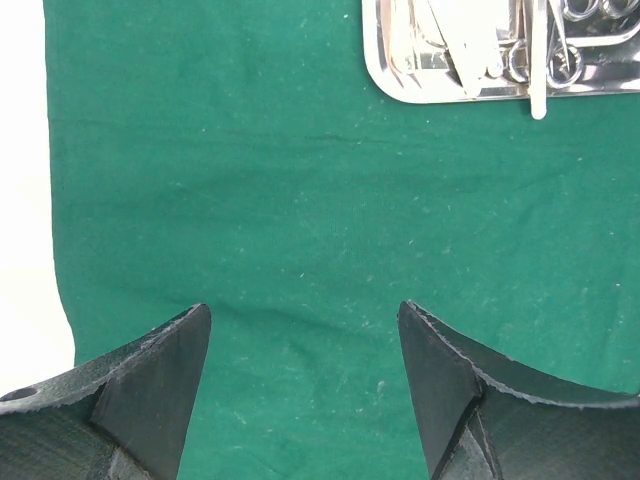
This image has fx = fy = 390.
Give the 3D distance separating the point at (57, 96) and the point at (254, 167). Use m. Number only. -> 0.130
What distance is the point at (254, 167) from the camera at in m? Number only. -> 0.266
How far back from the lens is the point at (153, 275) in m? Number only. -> 0.272
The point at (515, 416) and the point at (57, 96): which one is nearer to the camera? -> point at (515, 416)
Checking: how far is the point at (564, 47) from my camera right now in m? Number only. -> 0.272
